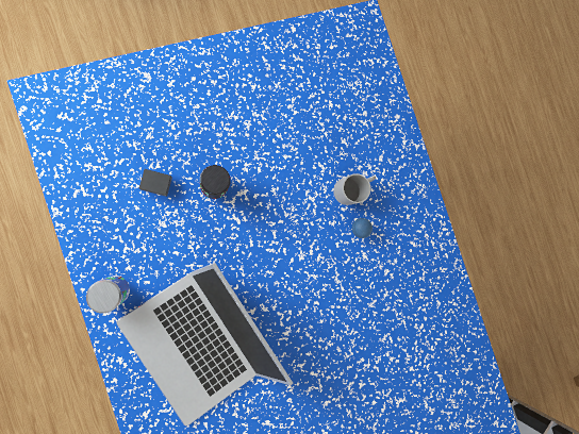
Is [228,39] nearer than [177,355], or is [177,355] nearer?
[177,355]

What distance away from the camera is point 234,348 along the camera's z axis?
1.068 m

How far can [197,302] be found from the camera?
1.052 meters

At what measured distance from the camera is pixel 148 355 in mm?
1025

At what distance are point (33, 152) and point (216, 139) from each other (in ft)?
1.464

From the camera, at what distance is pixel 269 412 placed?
109.1 centimetres

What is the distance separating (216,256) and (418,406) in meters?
0.714

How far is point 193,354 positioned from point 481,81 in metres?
2.193

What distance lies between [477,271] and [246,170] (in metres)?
1.709

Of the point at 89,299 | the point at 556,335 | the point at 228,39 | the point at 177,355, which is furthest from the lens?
the point at 556,335

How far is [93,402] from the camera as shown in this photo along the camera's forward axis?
73.42 inches

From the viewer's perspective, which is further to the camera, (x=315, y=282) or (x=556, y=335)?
(x=556, y=335)

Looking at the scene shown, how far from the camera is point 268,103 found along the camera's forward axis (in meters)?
1.124

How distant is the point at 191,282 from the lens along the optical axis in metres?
1.052

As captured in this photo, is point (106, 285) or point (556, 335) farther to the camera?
point (556, 335)

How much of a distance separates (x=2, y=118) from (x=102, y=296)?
4.640 ft

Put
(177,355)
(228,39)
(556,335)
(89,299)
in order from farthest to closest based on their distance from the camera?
(556,335) > (228,39) > (177,355) > (89,299)

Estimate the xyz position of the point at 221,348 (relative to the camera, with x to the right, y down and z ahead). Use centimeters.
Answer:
(-17.4, 33.7, 106.0)

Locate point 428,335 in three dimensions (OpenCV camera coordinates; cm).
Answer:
(40.1, 34.2, 119.1)

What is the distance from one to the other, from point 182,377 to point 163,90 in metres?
0.739

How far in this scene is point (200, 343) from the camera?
1050 millimetres

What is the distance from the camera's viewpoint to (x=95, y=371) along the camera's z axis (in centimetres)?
187.1

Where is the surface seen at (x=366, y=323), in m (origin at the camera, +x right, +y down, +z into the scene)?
(0.216, 0.299, 1.155)
